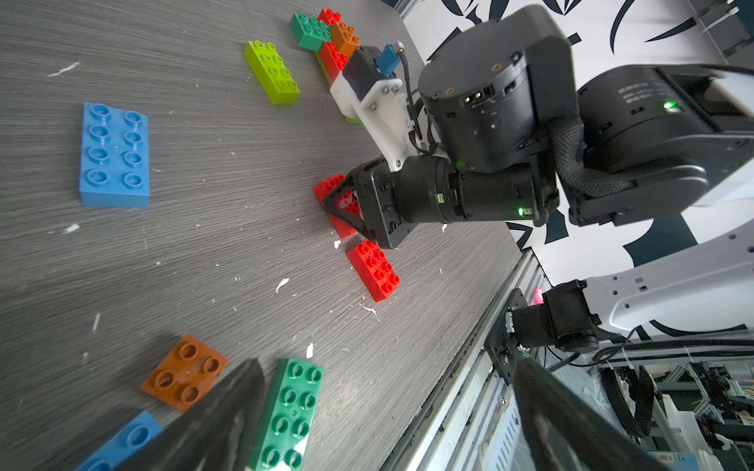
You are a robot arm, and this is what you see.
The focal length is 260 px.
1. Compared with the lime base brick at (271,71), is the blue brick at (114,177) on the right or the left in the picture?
left
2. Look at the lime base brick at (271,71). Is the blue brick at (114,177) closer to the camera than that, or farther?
closer
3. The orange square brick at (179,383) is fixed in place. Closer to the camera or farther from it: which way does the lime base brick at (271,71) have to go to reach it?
closer
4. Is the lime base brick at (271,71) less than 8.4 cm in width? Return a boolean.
true
